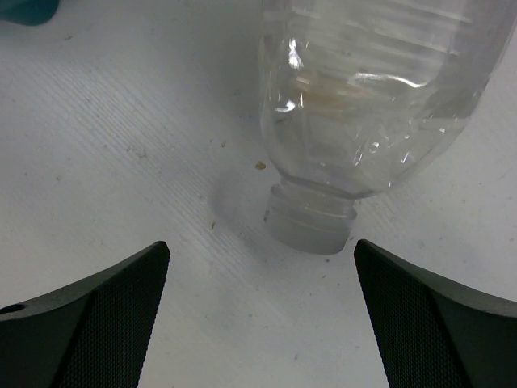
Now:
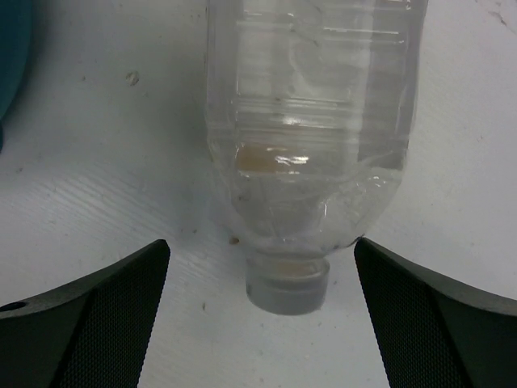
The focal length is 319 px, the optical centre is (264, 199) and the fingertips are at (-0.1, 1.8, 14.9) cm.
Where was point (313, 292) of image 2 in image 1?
[335, 234]
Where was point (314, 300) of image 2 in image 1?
[334, 243]
